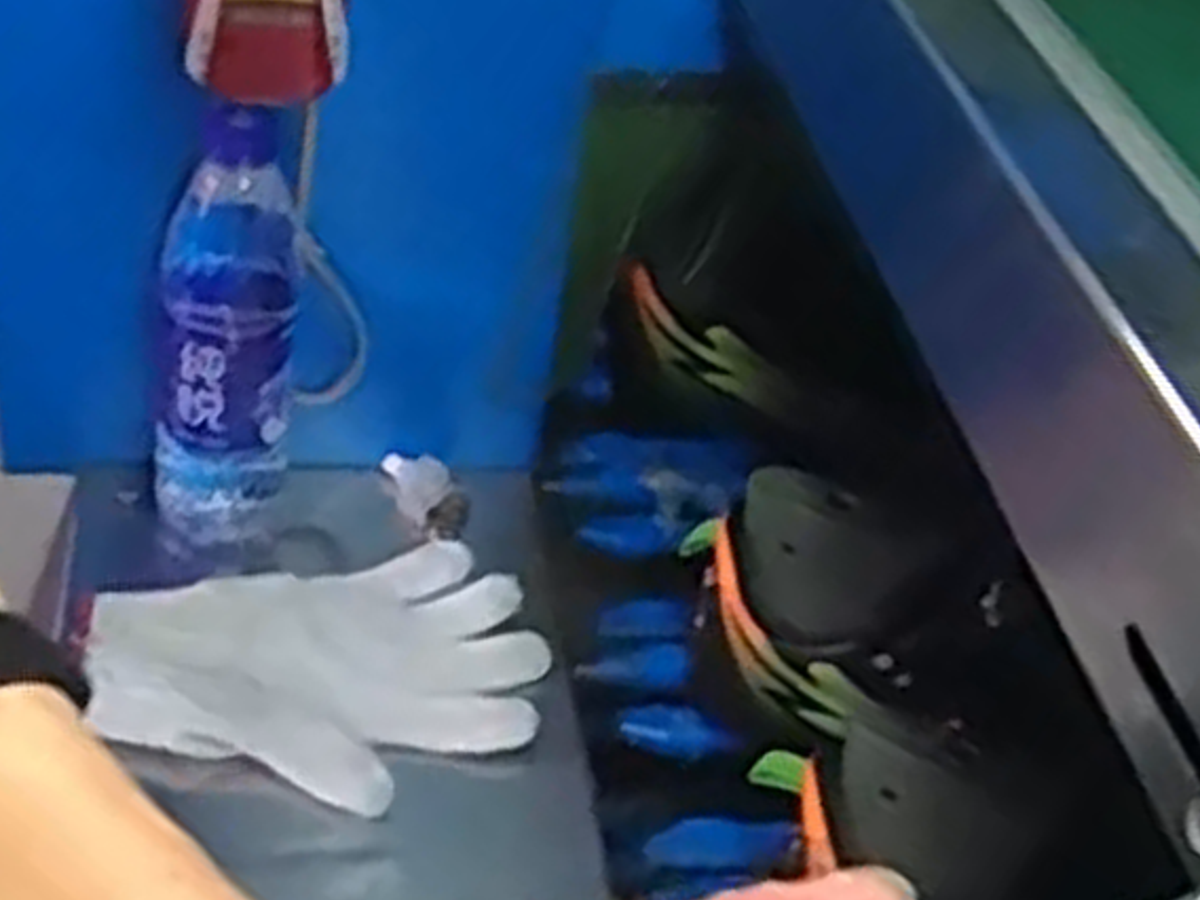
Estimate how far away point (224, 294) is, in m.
0.767
